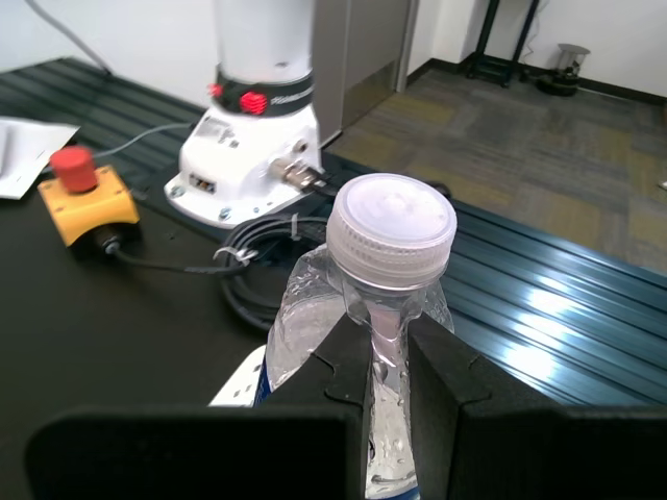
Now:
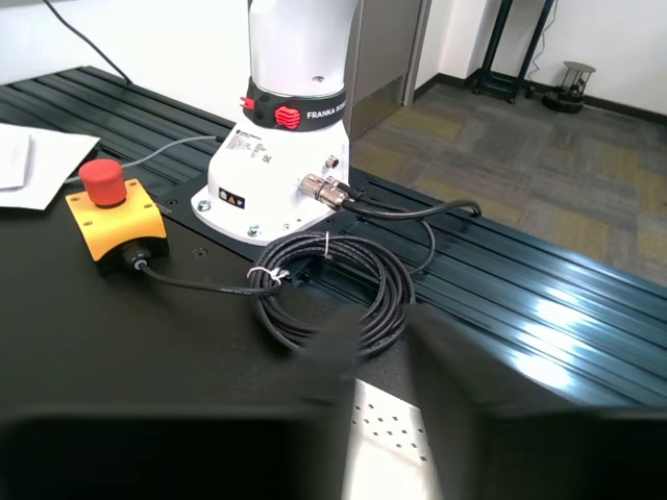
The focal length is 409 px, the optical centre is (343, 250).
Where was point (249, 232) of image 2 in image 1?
[220, 216]
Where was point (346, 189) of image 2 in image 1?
[315, 172]
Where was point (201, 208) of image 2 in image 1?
[174, 194]
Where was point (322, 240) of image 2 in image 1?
[288, 222]
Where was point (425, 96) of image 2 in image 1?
[418, 81]
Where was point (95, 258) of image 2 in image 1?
[68, 243]
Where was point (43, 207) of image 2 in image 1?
[20, 195]
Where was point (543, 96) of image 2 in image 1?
[537, 79]
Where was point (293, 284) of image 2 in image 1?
[261, 265]
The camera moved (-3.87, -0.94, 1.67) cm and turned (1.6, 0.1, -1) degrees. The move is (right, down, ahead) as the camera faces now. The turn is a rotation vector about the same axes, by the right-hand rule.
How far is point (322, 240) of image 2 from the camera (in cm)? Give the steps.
In image 1: (288, 222)
Lens distortion: small
Without the rotation = (288, 222) rotated by (-1.6, -0.1, 1) degrees = (288, 232)
Parallax in x = 288 - 322 = -34 px
Pixels from centre = 288 - 343 = -55 px
Depth = (focal length * move right - pixels from centre * move ahead) / parallax = (409 * (-3.87) - (-55) * 1.67) / (-34) = (-1582.83 - (-91.85)) / (-34) = -1490.98 / (-34) = 43.9 cm
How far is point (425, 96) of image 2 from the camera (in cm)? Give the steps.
In image 1: (418, 81)
Lens distortion: small
Without the rotation = (418, 81) rotated by (-1.6, -0.1, 1) degrees = (419, 96)
Parallax in x = 419 - 425 = -6 px, too small to triangulate
Depth by eye ~ 328.3 cm
